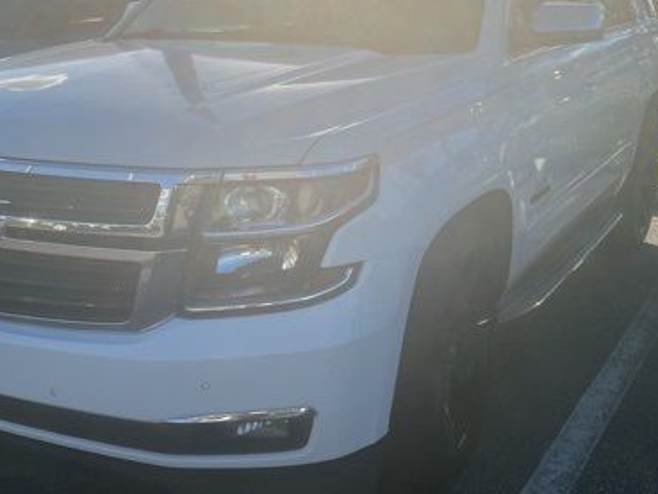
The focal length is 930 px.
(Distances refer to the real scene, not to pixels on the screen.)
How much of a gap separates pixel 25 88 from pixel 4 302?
0.69m

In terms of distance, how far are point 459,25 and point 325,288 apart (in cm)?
146

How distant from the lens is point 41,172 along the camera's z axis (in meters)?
2.32

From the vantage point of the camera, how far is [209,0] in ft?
13.3

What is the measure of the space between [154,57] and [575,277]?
3146 mm

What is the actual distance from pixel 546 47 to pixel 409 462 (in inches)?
67.9

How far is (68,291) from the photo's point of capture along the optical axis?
237cm

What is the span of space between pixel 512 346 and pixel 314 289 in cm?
231

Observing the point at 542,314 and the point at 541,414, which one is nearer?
the point at 541,414

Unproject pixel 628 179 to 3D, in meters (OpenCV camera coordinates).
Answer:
(1.74, -0.40, 5.46)

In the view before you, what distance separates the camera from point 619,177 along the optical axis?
17.0ft

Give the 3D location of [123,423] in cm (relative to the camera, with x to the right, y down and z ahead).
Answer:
(-51, 44, 229)

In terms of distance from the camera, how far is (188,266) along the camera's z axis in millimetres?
2261

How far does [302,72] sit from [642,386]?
84.0 inches

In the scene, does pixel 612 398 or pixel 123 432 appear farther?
pixel 612 398

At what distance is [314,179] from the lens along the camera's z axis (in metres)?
2.28

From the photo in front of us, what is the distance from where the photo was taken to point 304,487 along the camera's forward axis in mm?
2374

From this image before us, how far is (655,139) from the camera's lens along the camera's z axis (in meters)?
5.92

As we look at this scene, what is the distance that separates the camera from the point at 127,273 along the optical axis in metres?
2.29

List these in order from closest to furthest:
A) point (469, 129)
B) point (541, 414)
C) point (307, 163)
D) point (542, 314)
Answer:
point (307, 163) → point (469, 129) → point (541, 414) → point (542, 314)

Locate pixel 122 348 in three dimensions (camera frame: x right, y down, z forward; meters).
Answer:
(-0.50, 0.25, 2.24)

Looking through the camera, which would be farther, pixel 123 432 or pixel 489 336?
pixel 489 336

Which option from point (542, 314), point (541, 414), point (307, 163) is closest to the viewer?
point (307, 163)
